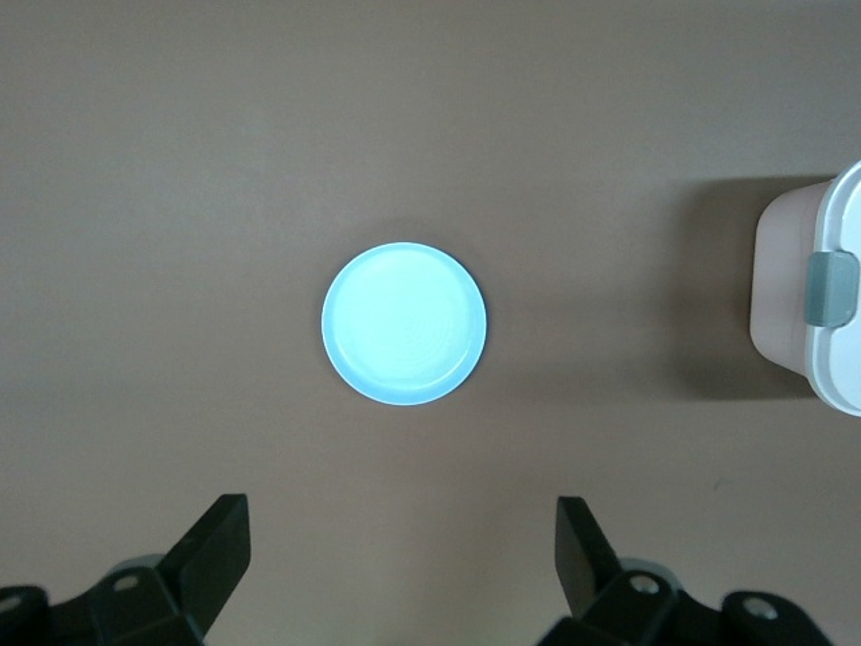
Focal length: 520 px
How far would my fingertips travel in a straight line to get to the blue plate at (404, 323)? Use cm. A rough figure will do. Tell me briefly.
Estimated at 45cm.
